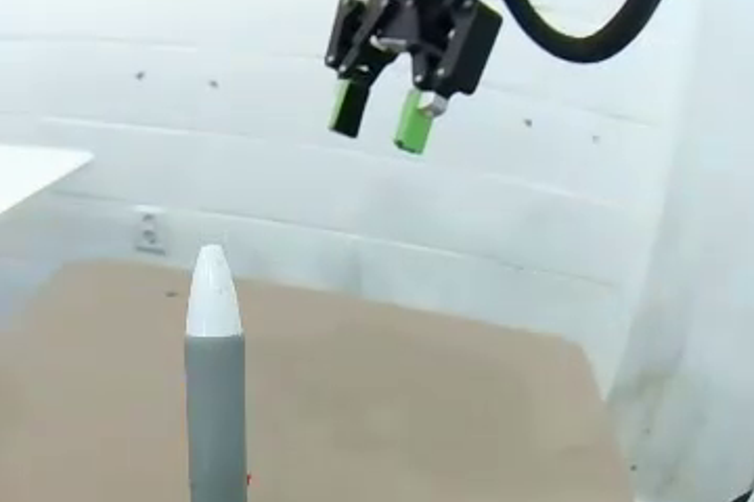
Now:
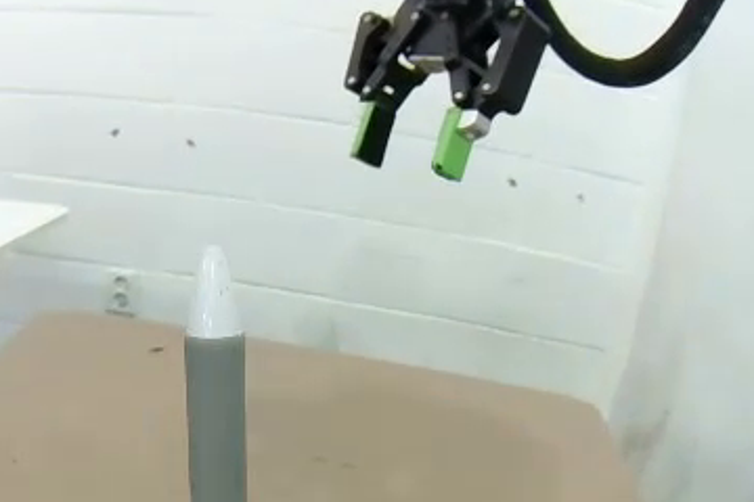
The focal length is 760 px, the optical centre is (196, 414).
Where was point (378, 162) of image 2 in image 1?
[353, 133]
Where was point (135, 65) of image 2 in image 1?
[157, 11]
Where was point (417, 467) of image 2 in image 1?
[402, 403]
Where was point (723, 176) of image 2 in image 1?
[737, 121]
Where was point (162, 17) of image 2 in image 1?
out of view
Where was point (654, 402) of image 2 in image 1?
[668, 340]
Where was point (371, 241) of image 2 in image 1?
[391, 179]
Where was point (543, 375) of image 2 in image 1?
[560, 311]
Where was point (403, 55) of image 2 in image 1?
[374, 37]
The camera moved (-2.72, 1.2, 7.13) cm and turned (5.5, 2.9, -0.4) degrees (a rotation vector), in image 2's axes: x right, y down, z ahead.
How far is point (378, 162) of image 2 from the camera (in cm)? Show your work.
In image 1: (353, 133)
Lens distortion: too large to triangulate
Depth by eye ≈ 45.4 cm
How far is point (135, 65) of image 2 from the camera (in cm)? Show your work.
In image 1: (157, 11)
Lens distortion: too large to triangulate
Depth by eye ≈ 160.0 cm
